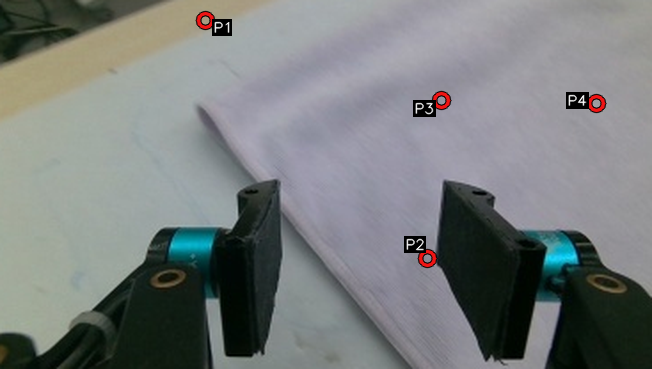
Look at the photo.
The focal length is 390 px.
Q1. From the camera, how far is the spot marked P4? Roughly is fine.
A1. Estimated at 235mm.

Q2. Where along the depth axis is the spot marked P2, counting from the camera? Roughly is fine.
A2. It's 178mm away.

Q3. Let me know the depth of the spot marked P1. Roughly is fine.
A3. Estimated at 270mm.

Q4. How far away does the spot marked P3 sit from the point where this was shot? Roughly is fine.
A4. I'd estimate 231mm.

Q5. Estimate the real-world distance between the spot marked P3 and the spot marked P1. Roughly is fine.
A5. 171mm or so.

